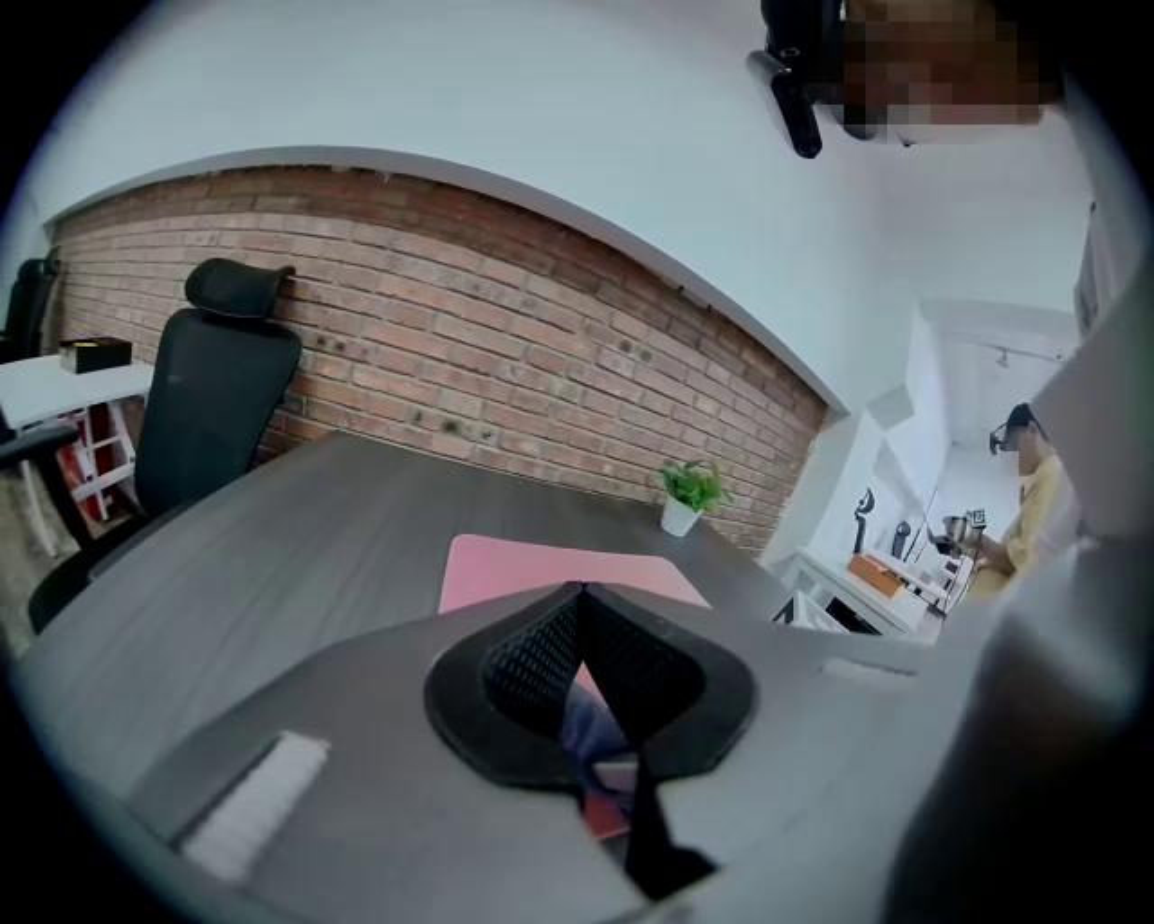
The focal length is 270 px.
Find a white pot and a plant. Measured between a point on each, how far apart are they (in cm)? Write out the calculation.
White pot: at (678, 518), depth ≈ 71.9 cm
Plant: at (691, 482), depth ≈ 72.7 cm
Gap in the image plane ≈ 10.7 cm
Depth gap = 72.7 − 71.9 = 0.8 cm
Total distance = √(gap in the image plane² + depth gap²) = √(10.7² + 0.8²) = 10.7 cm
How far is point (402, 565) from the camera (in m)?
0.302
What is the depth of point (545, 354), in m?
0.690
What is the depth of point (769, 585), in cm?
58.7
